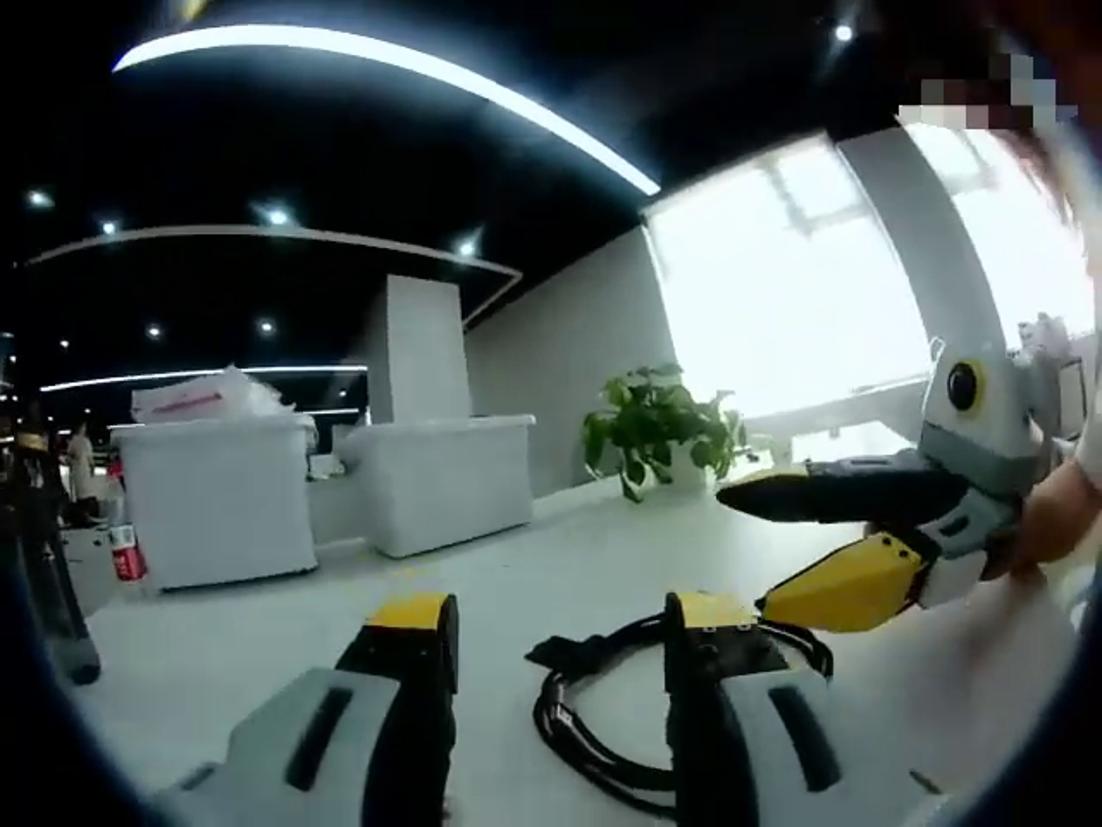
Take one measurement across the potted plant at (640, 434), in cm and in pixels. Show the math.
True size ~ 37.9 cm
Edge pixels: (583, 450), (728, 411)
Apparent size = sqrt((728 - 583)**2 + (450 - 411)**2) = 150 px
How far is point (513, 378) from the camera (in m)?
3.965
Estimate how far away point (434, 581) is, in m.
0.441
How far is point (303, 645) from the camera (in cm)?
23.2
